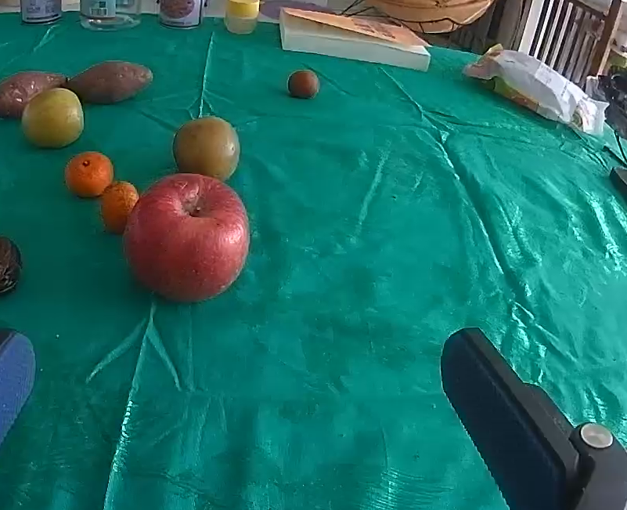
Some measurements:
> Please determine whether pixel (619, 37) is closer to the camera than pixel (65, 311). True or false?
False
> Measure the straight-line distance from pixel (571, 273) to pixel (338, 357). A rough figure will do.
22 centimetres
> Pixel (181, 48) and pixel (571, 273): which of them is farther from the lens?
Pixel (181, 48)
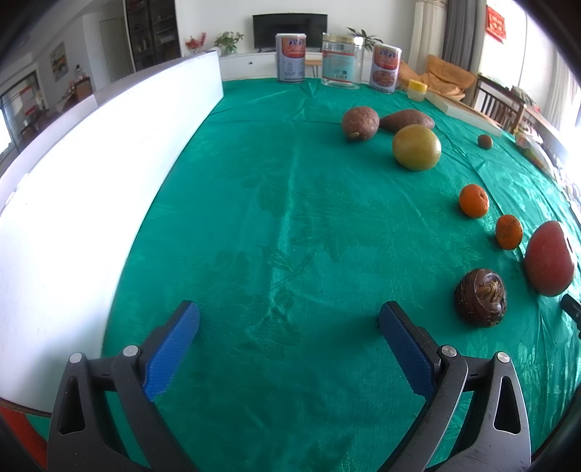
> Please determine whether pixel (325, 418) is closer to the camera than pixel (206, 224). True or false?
True
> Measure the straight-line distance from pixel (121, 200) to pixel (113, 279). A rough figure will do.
6 centimetres
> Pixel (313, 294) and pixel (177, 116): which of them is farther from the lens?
Pixel (177, 116)
